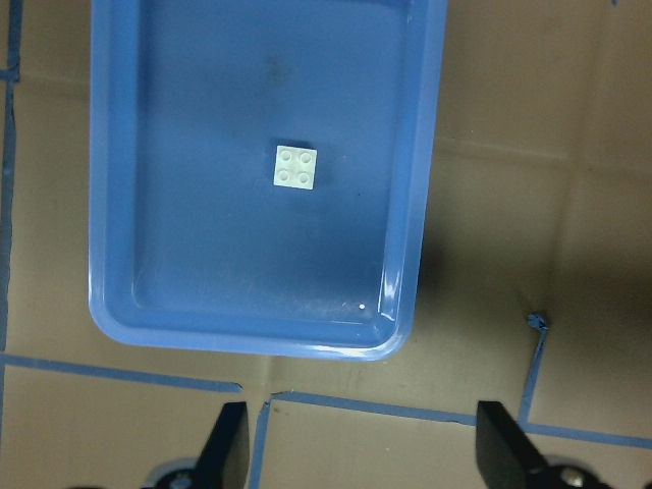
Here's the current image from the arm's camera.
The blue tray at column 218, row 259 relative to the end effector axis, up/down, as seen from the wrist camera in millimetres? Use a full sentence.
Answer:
The gripper's vertical error to the blue tray, expressed in its own frame, is 17mm up.
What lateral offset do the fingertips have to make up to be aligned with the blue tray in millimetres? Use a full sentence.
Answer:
The left/right gap between the gripper fingers and the blue tray measures 113mm left.
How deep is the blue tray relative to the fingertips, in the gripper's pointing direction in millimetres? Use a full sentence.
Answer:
Along where the gripper points, the separation between its tips and the blue tray is 273mm.
